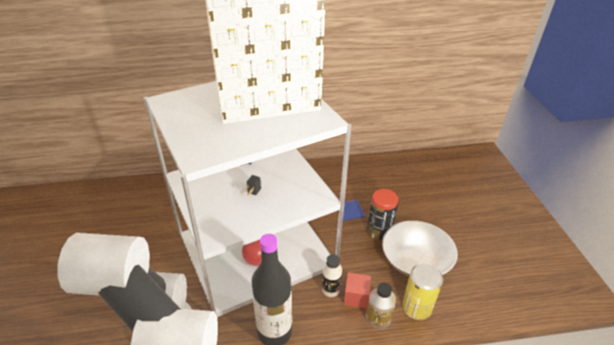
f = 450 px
* **greater camera distance (the bowl at pixel [419, 247], the bottle at pixel [272, 296]):** bowl
* **the plug at pixel [253, 185] depth (centimetres):** 96.5
* **distance from camera to the spot at pixel [170, 221] (centimetres):** 121.9
* **relative depth the spot at pixel [611, 257] wrt the spot at pixel [475, 258] (centimetres):** 97.4
